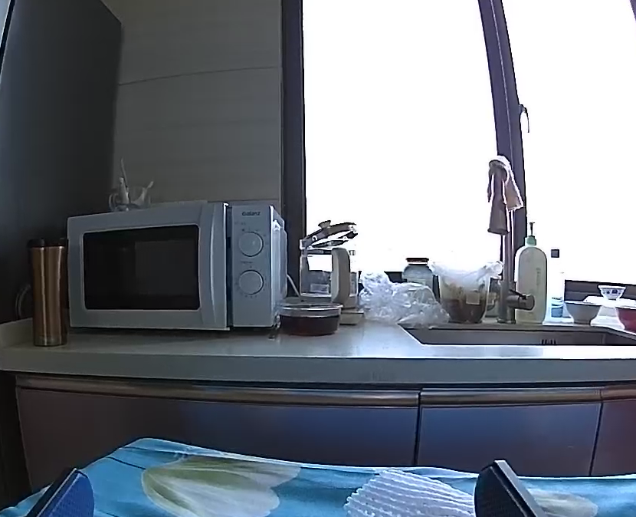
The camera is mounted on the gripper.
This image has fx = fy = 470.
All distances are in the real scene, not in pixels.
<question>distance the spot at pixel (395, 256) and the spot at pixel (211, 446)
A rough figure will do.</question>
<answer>0.82 m</answer>
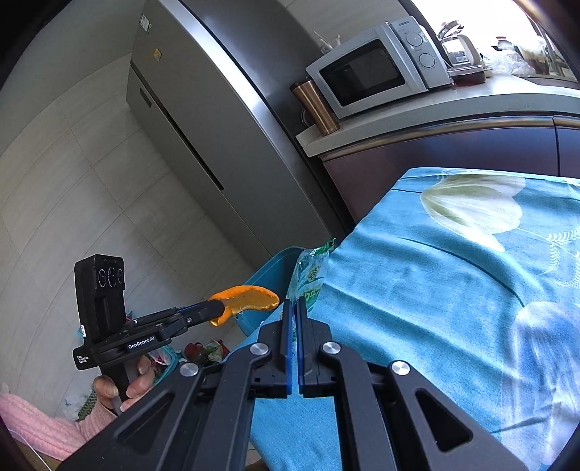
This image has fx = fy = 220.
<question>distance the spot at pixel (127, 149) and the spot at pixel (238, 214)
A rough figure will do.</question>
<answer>0.93 m</answer>
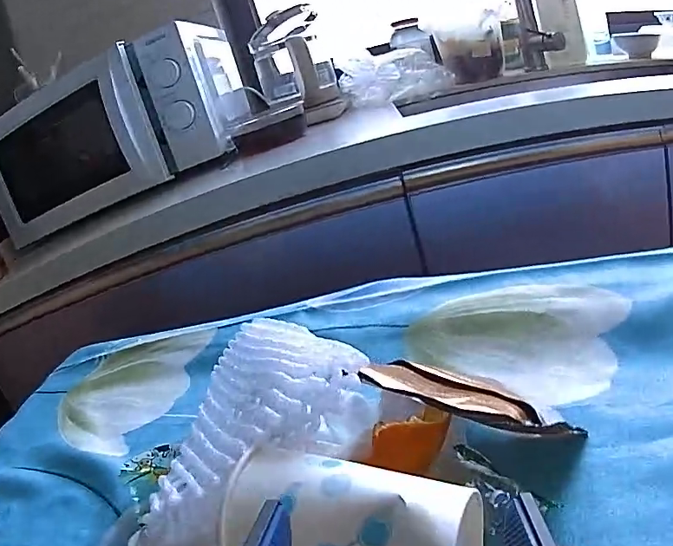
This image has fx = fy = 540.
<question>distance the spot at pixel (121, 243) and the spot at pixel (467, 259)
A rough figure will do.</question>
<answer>0.45 m</answer>
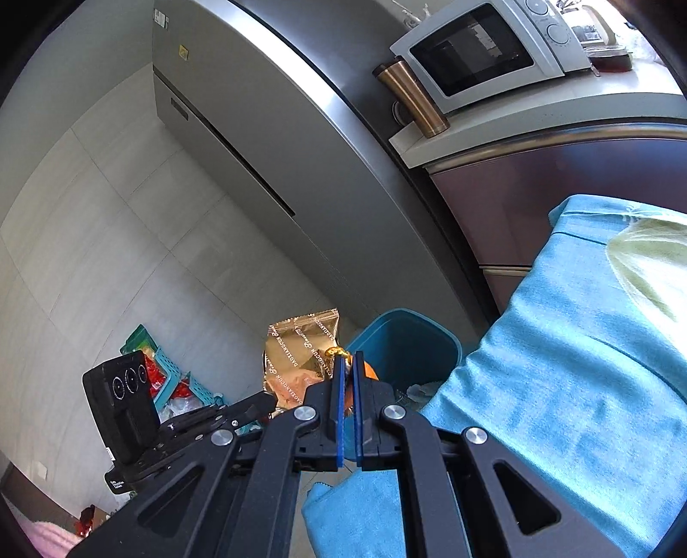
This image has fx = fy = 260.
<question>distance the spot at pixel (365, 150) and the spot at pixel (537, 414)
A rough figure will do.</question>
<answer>0.56 m</answer>
